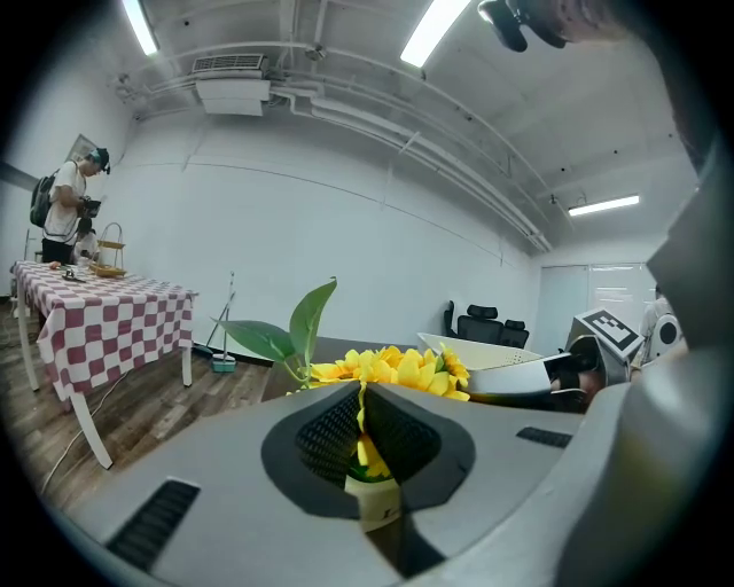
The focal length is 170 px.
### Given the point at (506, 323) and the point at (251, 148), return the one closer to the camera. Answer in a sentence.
The nearer one is the point at (251, 148).

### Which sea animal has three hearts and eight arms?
The octopus.

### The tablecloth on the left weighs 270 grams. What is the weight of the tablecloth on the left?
270 grams.

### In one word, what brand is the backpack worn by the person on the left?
Unknown; the photo can't tell.

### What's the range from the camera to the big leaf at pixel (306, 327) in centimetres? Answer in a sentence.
The camera is 14 cm from the big leaf at pixel (306, 327).

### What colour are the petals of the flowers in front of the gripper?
The petals are yellow.

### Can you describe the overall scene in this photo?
A wide fisheye view shows a white-walled room with a wood-look floor, exposed ceiling pipes and bright strip lights. A gripper is in the foreground near some flowers and green leaves. A person stands by a table with a checked cloth on the left, and dark office chairs are in the background on the right.

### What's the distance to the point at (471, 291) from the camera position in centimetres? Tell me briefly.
Around 235 cm.

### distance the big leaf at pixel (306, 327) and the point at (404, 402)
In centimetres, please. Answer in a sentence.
My estimate is 9 cm.

